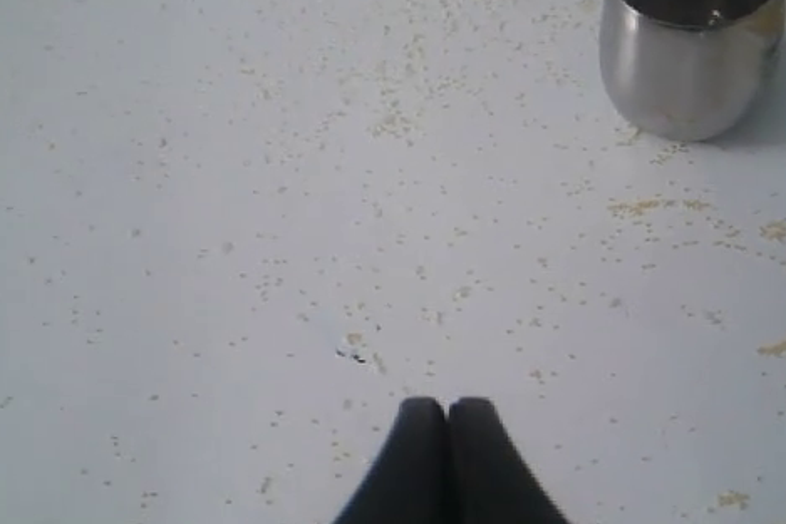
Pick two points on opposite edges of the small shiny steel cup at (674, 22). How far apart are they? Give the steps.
Physical span ≈ 6.7 cm
Endpoints: (604, 14), (782, 36)
Apparent span = sqrt((782 - 604)^2 + (36 - 14)^2) = 179 px
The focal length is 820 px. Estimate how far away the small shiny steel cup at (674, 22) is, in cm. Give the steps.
Distance = focal length * physical span / apparent span = 820 * 6.7 / 179 = 30.7 cm
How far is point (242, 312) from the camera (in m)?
0.361
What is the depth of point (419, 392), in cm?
32.6
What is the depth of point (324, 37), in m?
0.445
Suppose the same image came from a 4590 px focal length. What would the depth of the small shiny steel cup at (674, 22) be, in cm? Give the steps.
Distance = focal length * physical span / apparent span = 4590 * 6.7 / 179 = 171.8 cm
